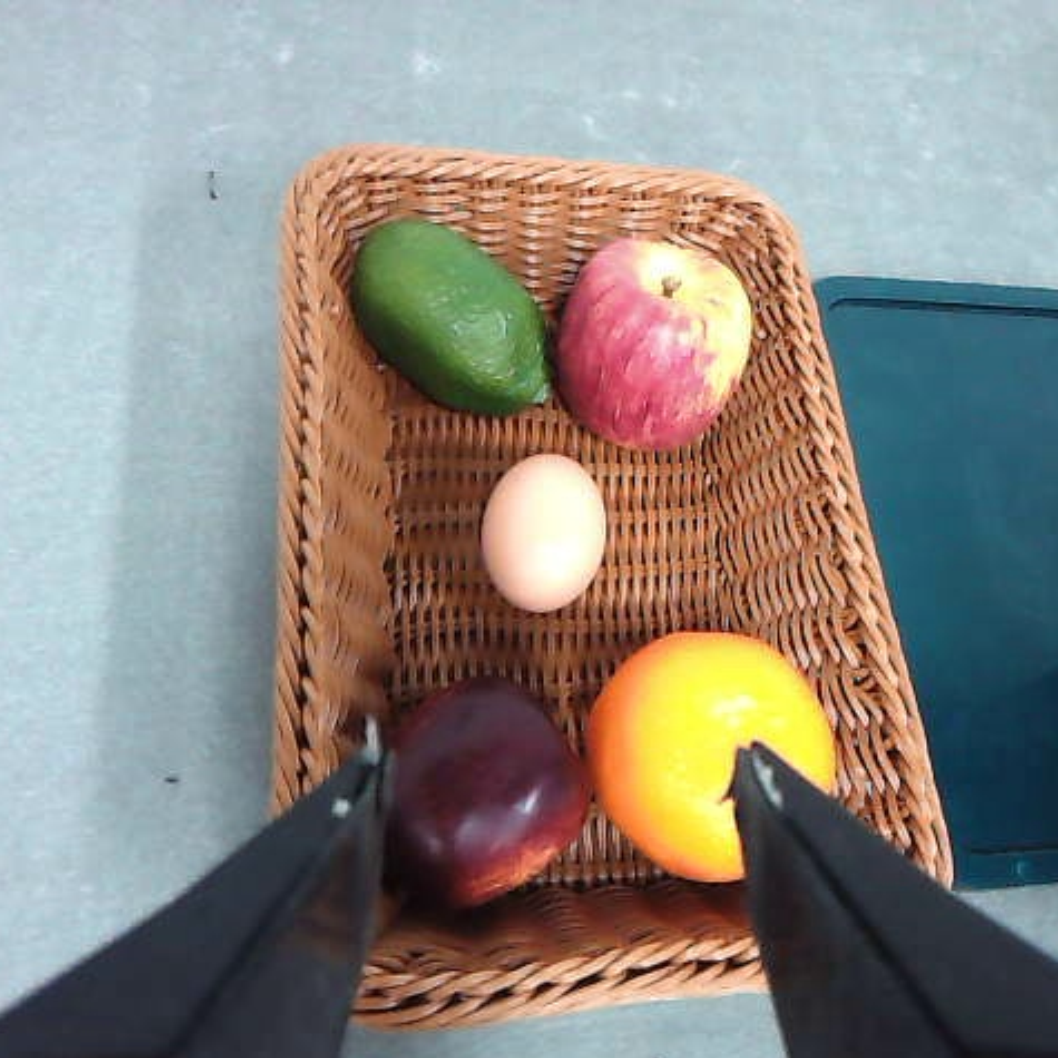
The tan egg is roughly four centimetres across.
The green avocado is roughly five centimetres across.
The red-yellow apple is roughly seven centimetres across.
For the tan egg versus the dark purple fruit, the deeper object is the tan egg.
